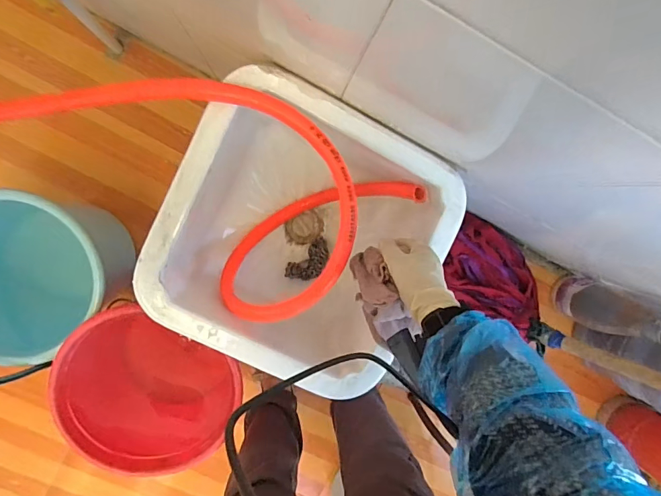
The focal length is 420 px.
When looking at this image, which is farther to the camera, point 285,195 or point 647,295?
point 647,295

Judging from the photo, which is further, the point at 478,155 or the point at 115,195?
the point at 115,195

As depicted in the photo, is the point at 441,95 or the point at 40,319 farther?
the point at 40,319

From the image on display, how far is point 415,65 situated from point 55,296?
757 millimetres

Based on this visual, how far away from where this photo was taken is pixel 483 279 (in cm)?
94.5

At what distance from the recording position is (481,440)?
32.9 cm

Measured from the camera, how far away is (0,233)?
2.412 feet

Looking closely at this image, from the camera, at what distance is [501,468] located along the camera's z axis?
12.71 inches

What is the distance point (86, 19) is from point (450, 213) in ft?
2.311

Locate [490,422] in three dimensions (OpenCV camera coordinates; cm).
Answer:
(12.6, 13.7, 33.4)

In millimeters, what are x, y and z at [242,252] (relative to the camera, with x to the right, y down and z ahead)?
(-153, 8, 736)

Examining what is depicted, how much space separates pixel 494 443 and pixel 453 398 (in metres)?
0.054

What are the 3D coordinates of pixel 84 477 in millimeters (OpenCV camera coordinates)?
(-631, 588, 1087)

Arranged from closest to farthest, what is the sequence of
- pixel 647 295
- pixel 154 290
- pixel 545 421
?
pixel 545 421 < pixel 154 290 < pixel 647 295

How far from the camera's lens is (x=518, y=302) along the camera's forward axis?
37.81 inches

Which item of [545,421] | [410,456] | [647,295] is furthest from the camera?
[647,295]

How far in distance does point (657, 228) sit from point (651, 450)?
1.690 ft

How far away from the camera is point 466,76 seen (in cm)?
57.8

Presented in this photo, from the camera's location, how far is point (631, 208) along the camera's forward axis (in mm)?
858

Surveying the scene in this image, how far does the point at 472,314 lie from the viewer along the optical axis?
1.411ft

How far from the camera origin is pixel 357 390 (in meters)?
0.611

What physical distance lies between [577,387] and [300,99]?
105.0cm

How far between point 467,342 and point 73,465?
1115 mm
